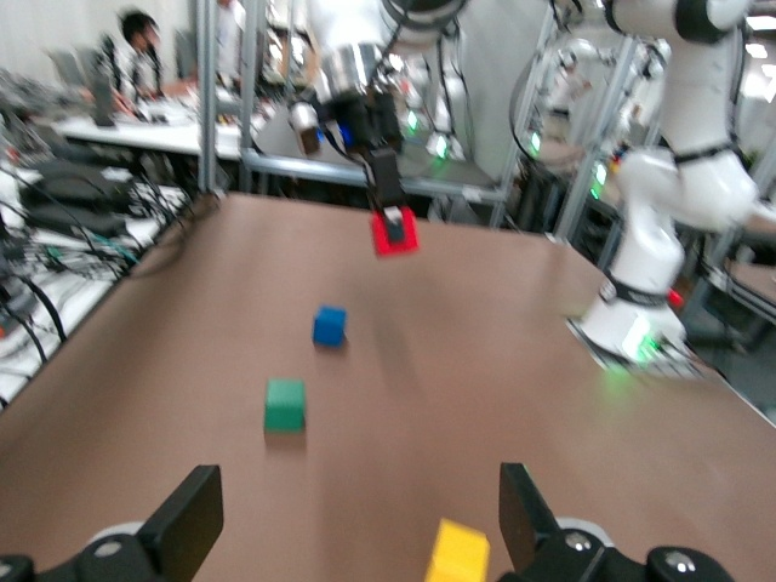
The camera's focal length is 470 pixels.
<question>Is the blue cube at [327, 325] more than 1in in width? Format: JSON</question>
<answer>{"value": true}</answer>
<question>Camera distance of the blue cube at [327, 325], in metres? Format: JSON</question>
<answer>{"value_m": 0.807}</answer>
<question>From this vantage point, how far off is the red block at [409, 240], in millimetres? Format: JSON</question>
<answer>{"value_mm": 648}</answer>
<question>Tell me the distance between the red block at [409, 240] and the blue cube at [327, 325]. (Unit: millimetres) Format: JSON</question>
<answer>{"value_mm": 243}</answer>
